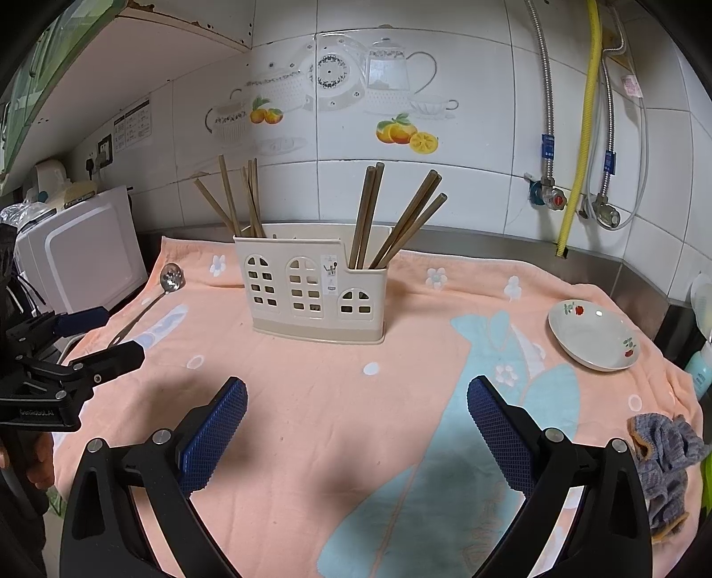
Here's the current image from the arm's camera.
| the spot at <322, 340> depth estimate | 0.37 m. |
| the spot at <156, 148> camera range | 0.43 m. |
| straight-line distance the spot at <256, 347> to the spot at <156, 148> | 0.52 m. |
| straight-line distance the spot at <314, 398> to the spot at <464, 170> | 0.40 m. |
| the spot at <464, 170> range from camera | 0.38 m. |
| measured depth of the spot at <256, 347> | 0.35 m. |
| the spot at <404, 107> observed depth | 0.35 m. |
